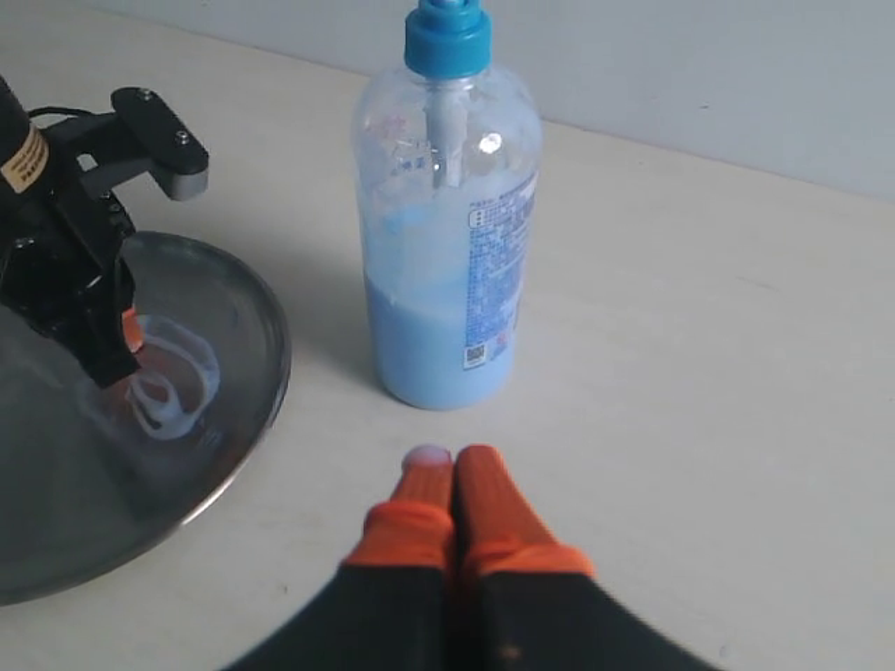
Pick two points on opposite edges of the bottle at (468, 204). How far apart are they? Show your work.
Real span ≈ 7.7 cm
Edge pixels: (358, 204), (532, 204)
Span in the image = 532 − 358 = 174 px
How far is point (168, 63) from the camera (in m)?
0.641
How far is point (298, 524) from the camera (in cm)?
33.5
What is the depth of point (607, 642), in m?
0.065
